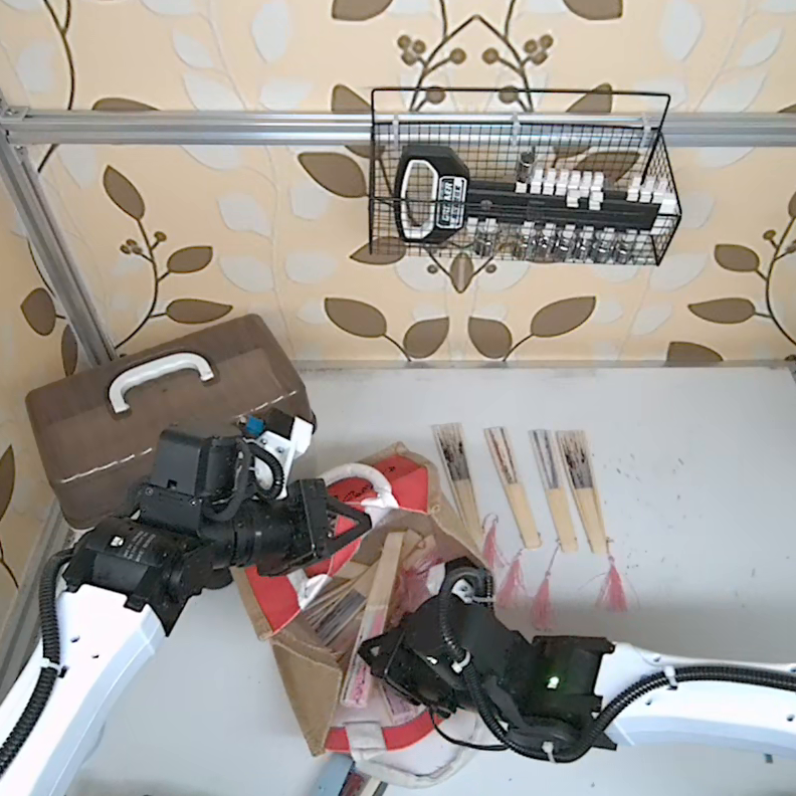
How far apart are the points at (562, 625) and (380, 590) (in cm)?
26.7
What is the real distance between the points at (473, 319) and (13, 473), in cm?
71.2
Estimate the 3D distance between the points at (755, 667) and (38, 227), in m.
1.027
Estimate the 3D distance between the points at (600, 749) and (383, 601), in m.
0.311
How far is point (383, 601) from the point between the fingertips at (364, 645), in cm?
5.2
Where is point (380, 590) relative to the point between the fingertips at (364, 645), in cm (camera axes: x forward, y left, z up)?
4.5, -1.5, 4.9
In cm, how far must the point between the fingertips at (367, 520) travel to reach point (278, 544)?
11.7
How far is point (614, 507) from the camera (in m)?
1.050
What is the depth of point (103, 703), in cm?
45.4
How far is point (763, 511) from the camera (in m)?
1.048
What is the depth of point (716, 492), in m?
1.065
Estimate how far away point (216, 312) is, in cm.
118.2
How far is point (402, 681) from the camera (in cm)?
68.0
